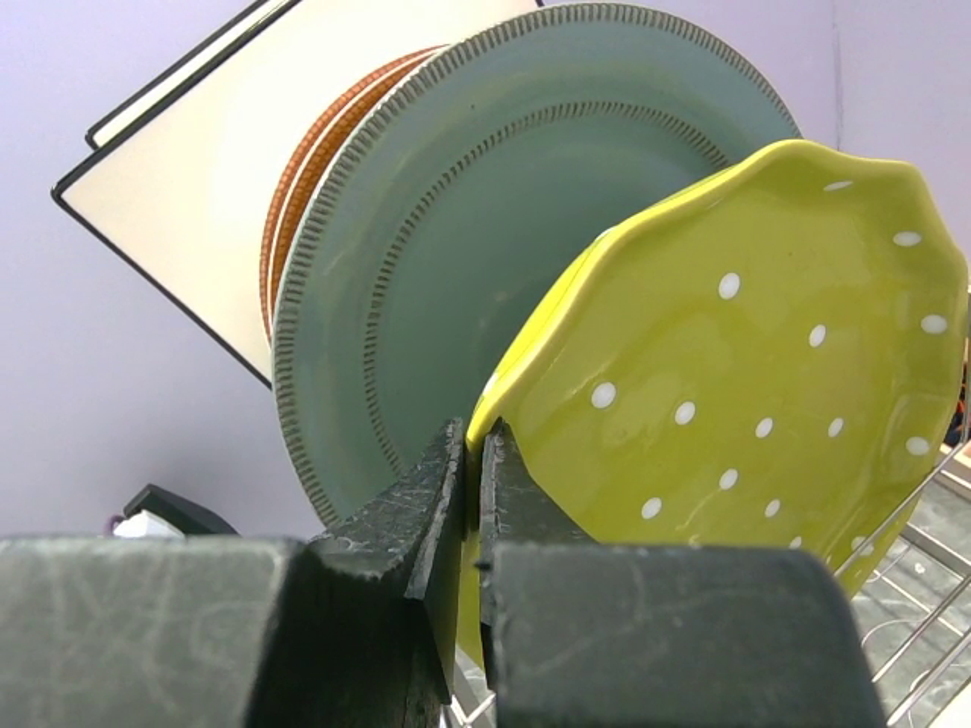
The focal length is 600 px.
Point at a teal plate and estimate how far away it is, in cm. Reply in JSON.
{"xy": [568, 117], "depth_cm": 18.3}
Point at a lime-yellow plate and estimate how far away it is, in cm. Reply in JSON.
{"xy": [736, 375], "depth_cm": 17.8}
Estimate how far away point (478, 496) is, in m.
0.12
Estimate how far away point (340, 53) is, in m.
0.24
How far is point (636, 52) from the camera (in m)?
0.18
